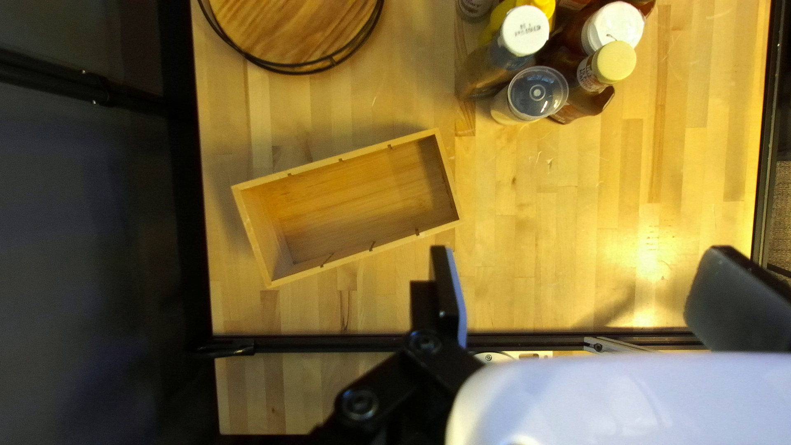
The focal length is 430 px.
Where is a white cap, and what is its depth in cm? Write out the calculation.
Location: (525, 24)
Edges: (500, 36), (548, 23)
Span in the image = √((548 − 500)² + (36 − 23)²) = 50 px
Physical span ≈ 4.2 cm
Depth = focal length × physical span / span in the image = 430 × 4.2 / 50 = 36.1 cm
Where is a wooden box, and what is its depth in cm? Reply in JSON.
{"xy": [347, 206], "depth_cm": 60.2}
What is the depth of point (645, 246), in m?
0.60
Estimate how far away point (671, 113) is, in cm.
58.2
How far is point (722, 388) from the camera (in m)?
0.07
